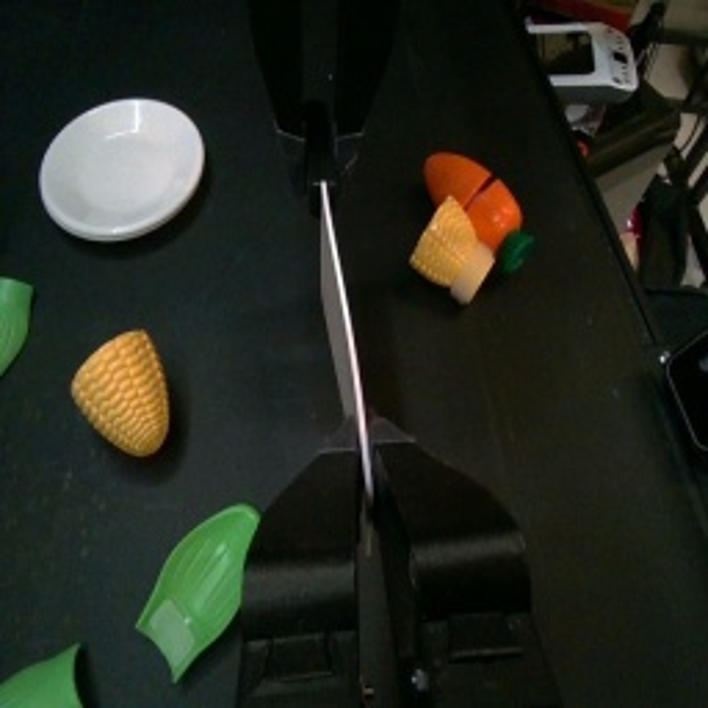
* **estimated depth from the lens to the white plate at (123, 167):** 31 centimetres
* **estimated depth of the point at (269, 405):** 25 centimetres
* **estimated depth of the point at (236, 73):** 37 centimetres
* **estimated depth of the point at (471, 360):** 27 centimetres
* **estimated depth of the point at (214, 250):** 29 centimetres
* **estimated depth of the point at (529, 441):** 25 centimetres
